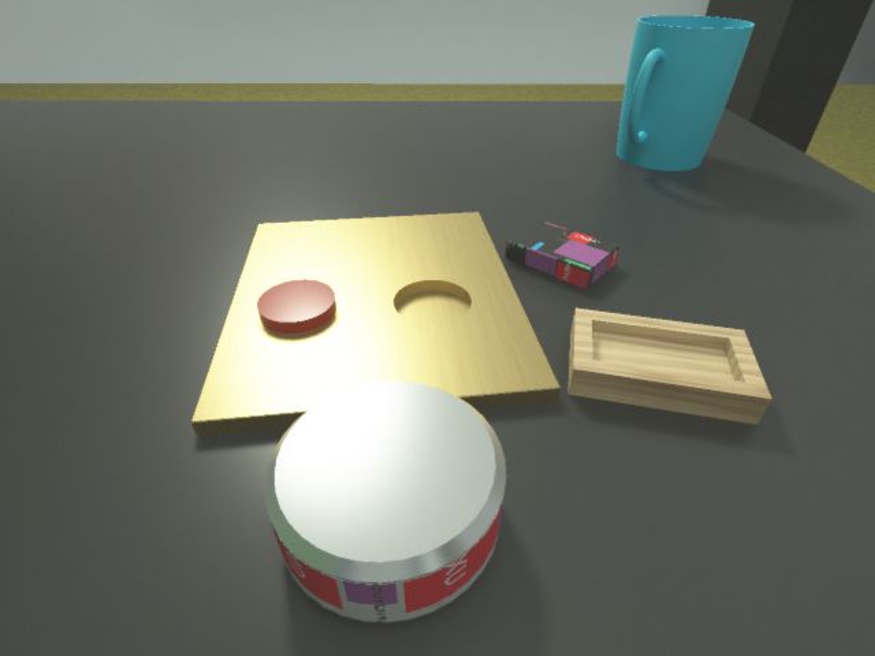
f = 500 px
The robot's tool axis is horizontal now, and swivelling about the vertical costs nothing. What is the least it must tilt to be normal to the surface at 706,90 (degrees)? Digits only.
2

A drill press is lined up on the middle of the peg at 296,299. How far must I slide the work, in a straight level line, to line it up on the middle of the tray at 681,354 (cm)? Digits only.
20.0

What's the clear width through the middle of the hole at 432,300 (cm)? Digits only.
4.7

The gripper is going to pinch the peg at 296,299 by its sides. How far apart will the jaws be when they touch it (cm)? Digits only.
4.4

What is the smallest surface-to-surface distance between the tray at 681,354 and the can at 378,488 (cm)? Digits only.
6.4

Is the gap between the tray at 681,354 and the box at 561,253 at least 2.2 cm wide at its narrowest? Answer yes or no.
yes

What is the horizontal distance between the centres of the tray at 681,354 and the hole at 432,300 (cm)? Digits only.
12.9

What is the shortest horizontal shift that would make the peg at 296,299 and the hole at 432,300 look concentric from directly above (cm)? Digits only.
7.9

